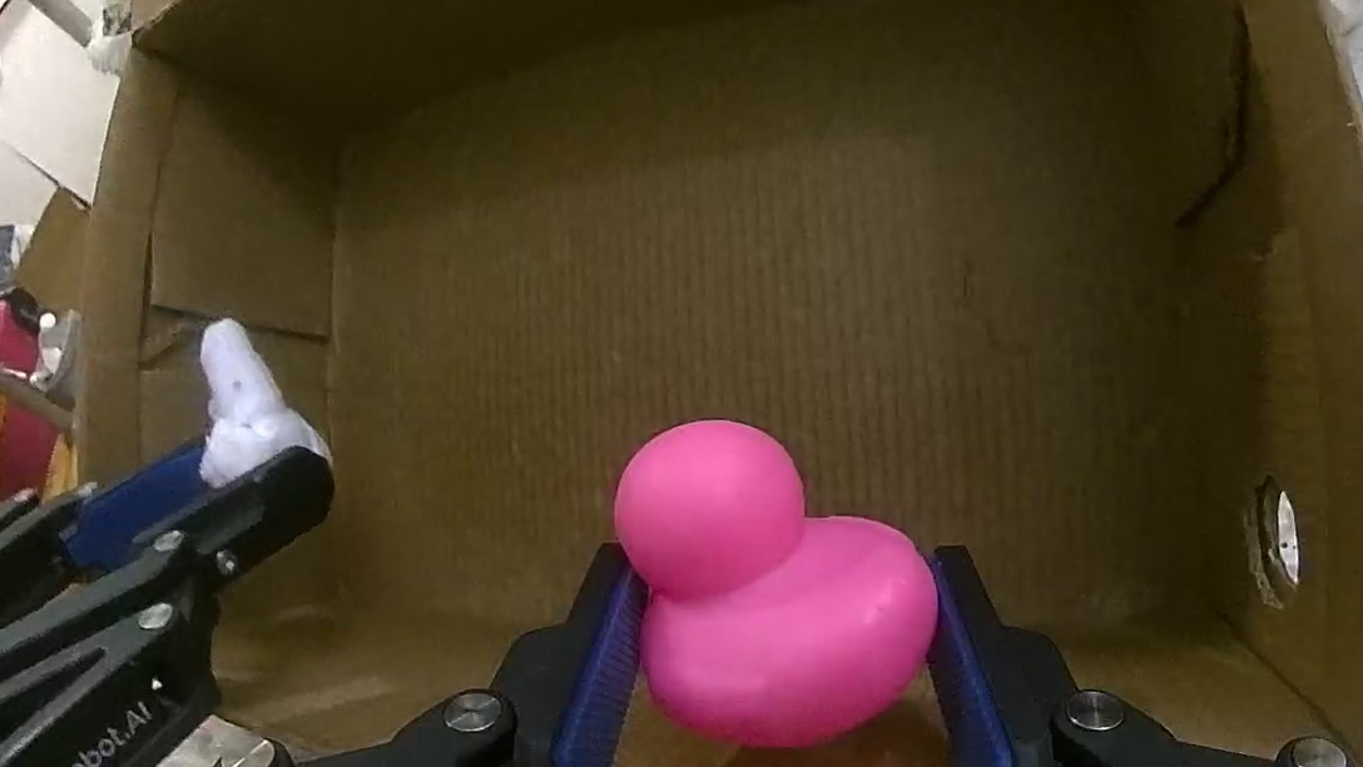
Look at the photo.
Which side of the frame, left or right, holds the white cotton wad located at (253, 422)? left
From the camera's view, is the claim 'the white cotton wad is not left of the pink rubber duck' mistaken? yes
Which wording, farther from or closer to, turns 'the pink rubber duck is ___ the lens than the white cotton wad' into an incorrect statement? farther from
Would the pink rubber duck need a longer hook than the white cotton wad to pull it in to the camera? no
